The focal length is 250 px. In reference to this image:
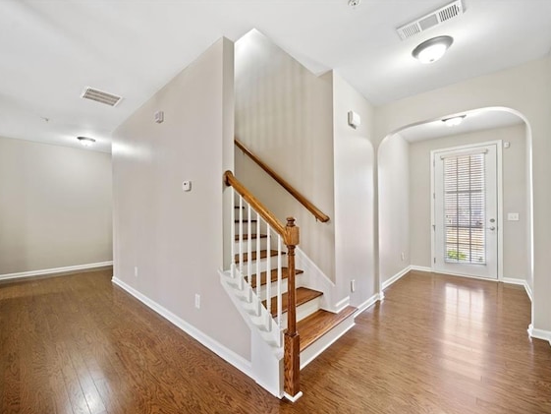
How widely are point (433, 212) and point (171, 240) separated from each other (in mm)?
4754

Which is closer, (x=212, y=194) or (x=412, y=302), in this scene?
(x=212, y=194)

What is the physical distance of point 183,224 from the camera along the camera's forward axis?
98.1 inches

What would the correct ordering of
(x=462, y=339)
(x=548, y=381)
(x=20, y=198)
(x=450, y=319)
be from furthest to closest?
(x=20, y=198)
(x=450, y=319)
(x=462, y=339)
(x=548, y=381)

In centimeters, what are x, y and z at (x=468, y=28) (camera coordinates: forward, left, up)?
(206, -147, 137)

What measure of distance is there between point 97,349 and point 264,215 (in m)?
1.90

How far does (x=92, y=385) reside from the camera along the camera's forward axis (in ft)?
5.49

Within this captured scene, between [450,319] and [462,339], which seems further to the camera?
[450,319]

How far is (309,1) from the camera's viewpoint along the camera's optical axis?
5.69ft

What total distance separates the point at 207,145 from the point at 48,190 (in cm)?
464

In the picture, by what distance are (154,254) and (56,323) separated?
1194 millimetres

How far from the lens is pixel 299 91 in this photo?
285 cm

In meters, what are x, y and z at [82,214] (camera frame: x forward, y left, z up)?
(5.16, 4.14, -0.17)

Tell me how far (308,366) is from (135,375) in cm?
130

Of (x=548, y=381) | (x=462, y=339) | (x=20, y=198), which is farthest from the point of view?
(x=20, y=198)

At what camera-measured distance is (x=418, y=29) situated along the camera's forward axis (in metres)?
2.03

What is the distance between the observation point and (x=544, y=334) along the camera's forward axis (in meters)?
2.44

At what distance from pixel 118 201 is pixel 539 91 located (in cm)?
521

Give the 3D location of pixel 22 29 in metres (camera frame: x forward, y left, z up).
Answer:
(1.88, 2.00, 1.40)

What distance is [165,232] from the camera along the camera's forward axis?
2.77m

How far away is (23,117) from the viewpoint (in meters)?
3.49

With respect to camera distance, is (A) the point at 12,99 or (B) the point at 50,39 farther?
(A) the point at 12,99

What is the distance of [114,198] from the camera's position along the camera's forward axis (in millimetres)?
4017
